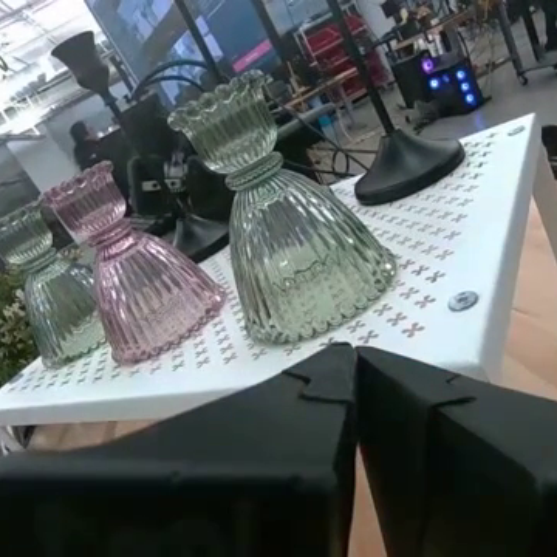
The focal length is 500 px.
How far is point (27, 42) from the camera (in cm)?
409.3
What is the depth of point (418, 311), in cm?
16.6
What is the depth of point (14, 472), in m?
0.040
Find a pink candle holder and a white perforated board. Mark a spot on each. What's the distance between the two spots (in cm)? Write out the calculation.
Pink candle holder: at (160, 299), depth ≈ 24.3 cm
White perforated board: at (452, 229), depth ≈ 21.1 cm
Gap in the image plane ≈ 13.6 cm
Depth gap = 24.3 - 21.1 = 3.2 cm
Total distance = √(gap in the image plane² + depth gap²) = √(13.6² + 3.2²) = 14.0 cm
